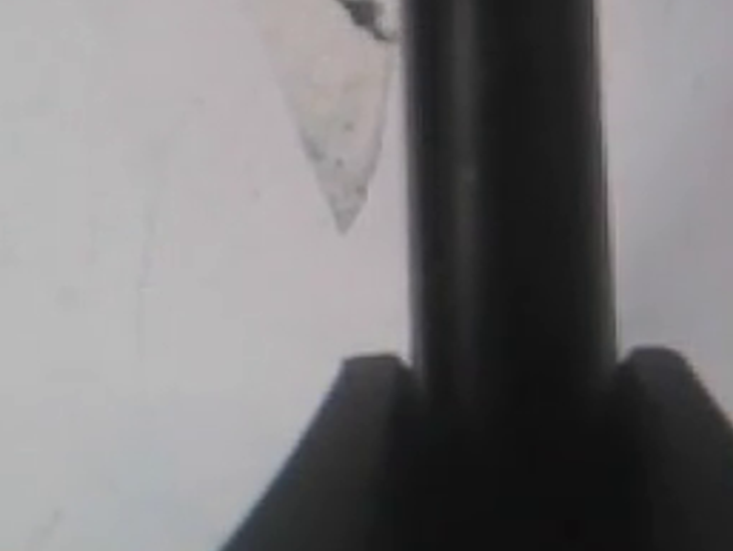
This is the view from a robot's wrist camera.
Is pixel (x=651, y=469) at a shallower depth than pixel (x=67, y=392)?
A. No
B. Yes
B
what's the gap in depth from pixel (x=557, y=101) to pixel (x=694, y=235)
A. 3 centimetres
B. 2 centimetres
A
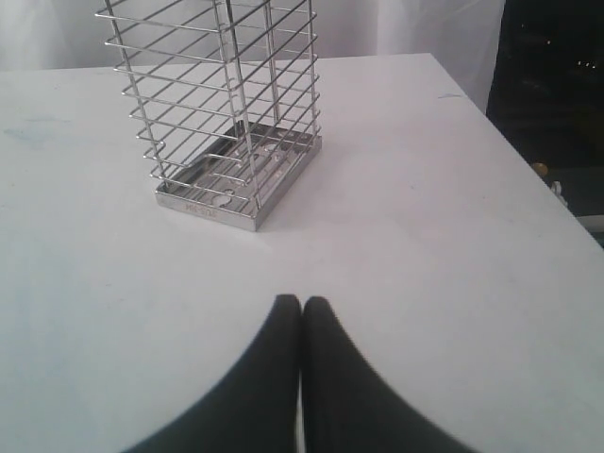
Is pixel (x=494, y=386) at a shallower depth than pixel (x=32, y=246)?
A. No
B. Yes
B
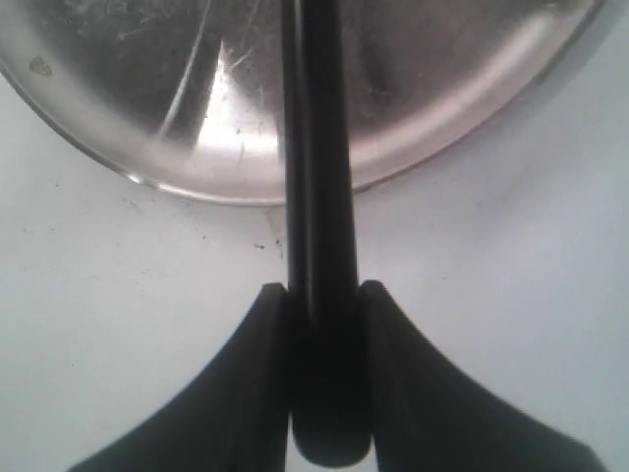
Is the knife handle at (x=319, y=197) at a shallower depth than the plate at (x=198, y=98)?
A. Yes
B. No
A
